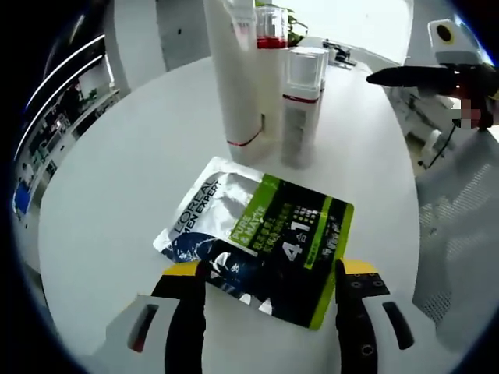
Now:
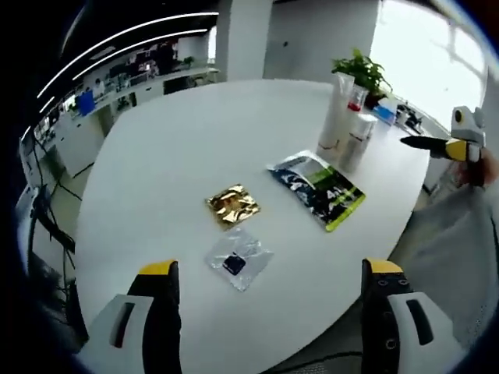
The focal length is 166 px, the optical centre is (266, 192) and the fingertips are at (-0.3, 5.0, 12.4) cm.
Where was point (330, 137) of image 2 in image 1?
[244, 120]
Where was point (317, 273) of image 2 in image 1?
out of view
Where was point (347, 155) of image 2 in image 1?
[291, 138]
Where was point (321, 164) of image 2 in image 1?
[249, 178]
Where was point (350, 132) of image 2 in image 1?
[282, 93]
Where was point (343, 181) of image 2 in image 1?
[303, 196]
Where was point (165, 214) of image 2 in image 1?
out of view
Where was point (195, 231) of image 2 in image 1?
out of view
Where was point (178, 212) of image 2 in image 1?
out of view
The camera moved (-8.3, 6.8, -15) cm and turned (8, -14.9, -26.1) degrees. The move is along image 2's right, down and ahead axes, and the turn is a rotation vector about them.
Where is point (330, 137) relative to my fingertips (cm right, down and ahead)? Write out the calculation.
Same point in image 1: (244, 120)
Lens distortion: too large to triangulate
Estimated depth ≈ 29.0 cm
Right of the camera ≈ 12.5 cm
Down from the camera ≈ -10.6 cm
From the fingertips = (right, down, depth) - fingertips = (12.5, -10.6, 29.0) - (-0.3, 5.0, 12.4) = (12.8, -15.6, 16.6) cm
Between the fingers? no
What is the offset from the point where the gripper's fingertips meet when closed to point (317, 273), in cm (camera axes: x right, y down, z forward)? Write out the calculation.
Same point in image 1: out of view, so can't triangulate
Estimated depth ≈ 17.7 cm
Right of the camera ≈ 6.3 cm
Down from the camera ≈ 9.8 cm
From the fingertips = (right, down, depth) - fingertips = (6.3, 9.8, 17.7) - (-0.3, 5.0, 12.4) = (6.6, 4.8, 5.3) cm
Between the fingers? no
